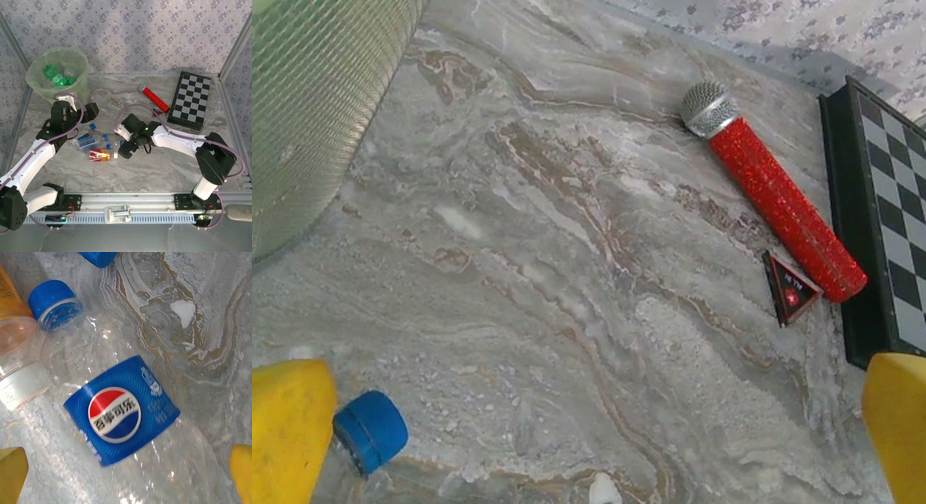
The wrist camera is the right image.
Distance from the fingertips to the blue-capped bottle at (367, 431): 0.170 meters.
